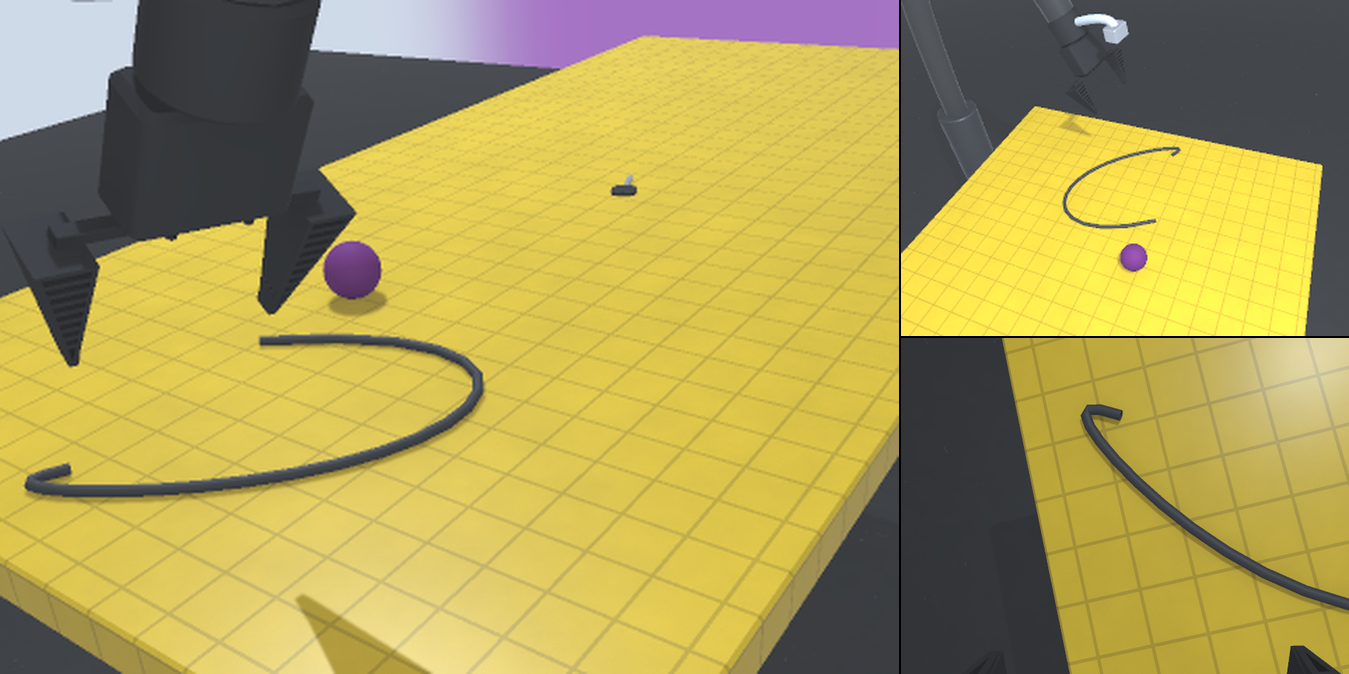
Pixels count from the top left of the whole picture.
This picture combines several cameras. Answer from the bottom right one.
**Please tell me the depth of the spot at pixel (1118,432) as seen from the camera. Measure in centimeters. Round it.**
26 cm

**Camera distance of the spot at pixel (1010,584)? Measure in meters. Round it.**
1.23 m

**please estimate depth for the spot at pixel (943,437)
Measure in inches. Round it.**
52 in

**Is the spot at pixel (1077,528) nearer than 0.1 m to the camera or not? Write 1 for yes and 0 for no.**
0

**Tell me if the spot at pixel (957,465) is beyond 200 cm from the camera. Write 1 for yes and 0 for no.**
0

